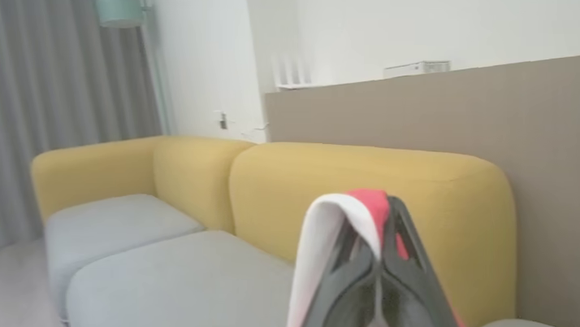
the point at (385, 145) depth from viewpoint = 1.37 m
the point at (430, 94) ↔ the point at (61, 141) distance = 3.25 m
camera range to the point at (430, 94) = 1.16 m
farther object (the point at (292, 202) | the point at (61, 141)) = The point at (61, 141)
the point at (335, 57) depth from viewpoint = 1.96 m
